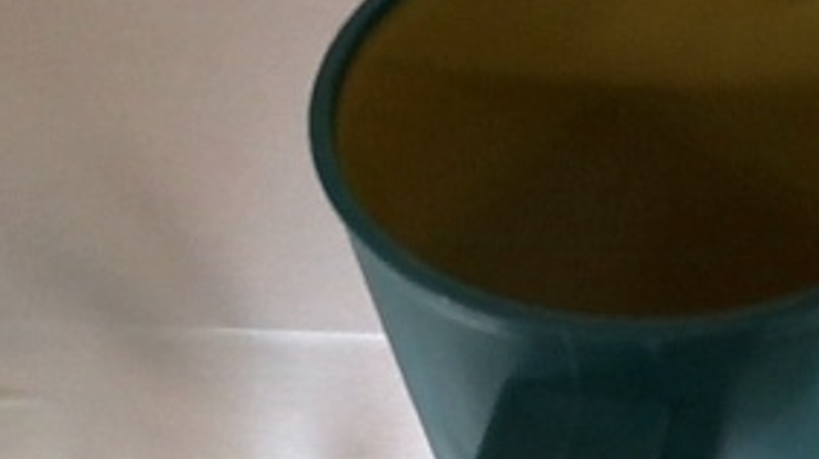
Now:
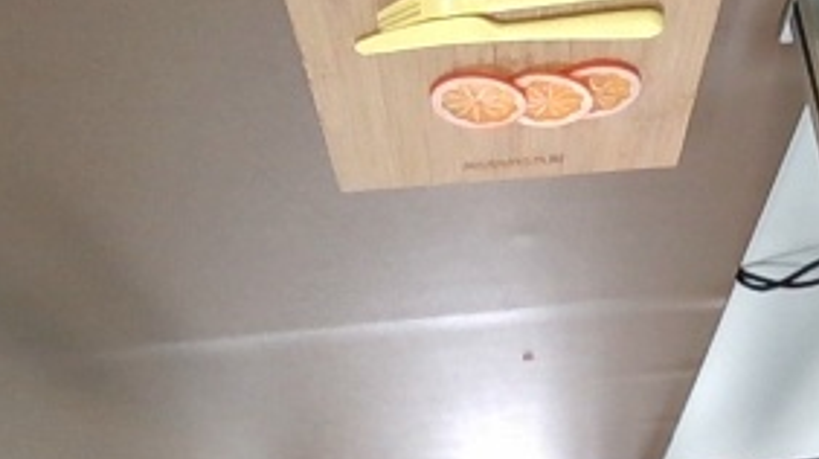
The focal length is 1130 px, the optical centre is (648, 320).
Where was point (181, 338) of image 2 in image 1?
[250, 325]
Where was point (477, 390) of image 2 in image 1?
hidden
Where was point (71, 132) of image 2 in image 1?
[166, 112]
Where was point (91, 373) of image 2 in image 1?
[156, 346]
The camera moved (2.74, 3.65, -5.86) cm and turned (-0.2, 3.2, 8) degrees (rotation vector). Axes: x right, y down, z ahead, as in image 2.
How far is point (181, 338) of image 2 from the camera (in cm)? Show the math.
Match in image 1: (250, 325)
Lens distortion: small
With the camera's turn undone = (250, 325) rotated by (0.2, -3.2, -8) degrees = (182, 382)
Shift in y = 382 − 338 = 44 px
Pixels from centre = 382 − 320 = 62 px
Depth = (focal length × move down − pixels from centre × move ahead) / shift = (1130 × 3.65 − 62 × (-5.86)) / 44 = (4124.5 − (-363.32)) / 44 = 4487.82 / 44 = 102.0 cm
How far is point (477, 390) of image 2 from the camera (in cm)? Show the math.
Match in image 1: hidden, so can't triangulate
Depth by eye ≈ 125.0 cm
